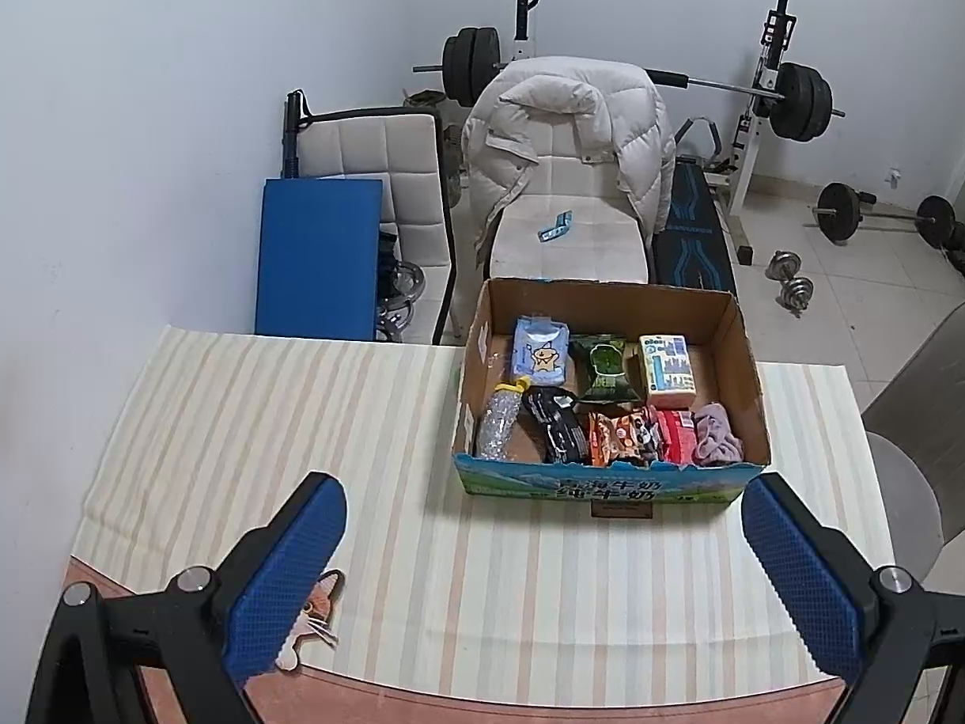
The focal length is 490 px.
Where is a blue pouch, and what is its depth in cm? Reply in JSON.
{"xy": [539, 344], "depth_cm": 64.6}
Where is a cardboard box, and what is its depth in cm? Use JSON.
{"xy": [706, 316], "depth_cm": 64.5}
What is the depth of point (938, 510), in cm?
76.8
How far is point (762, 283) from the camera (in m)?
1.826
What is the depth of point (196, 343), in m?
0.684
